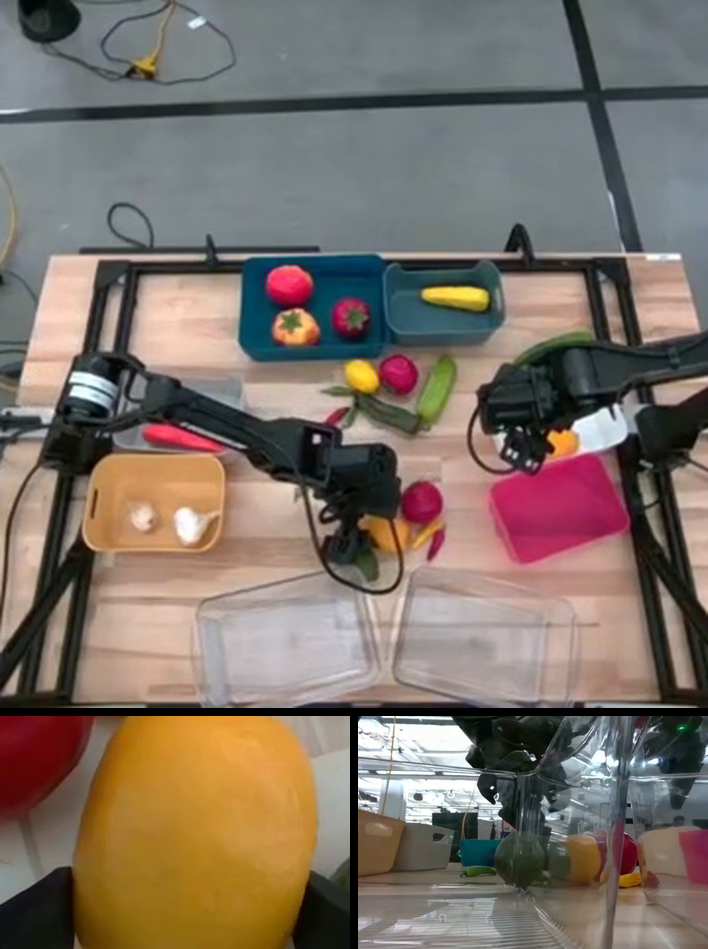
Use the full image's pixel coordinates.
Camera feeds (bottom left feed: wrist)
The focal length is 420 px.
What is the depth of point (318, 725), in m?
0.155
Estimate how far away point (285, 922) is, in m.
0.090
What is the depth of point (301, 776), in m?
0.087
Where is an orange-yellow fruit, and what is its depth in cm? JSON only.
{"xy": [193, 851], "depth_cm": 8.1}
